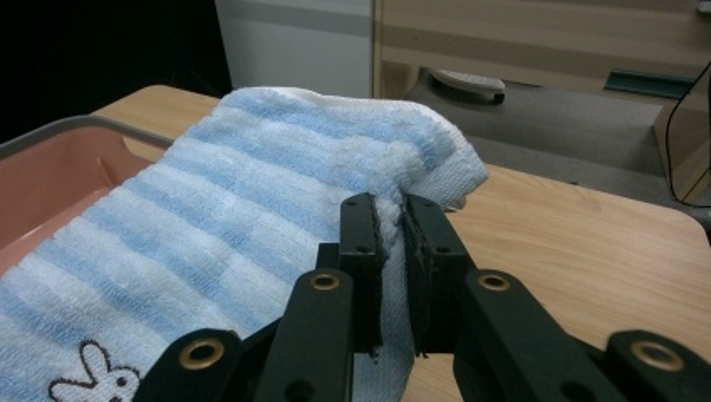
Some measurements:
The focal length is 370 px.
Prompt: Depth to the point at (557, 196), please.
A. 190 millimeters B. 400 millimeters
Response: B

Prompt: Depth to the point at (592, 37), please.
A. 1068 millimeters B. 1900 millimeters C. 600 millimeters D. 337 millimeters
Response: A

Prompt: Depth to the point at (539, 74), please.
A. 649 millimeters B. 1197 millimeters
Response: B

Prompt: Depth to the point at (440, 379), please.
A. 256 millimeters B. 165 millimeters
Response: A

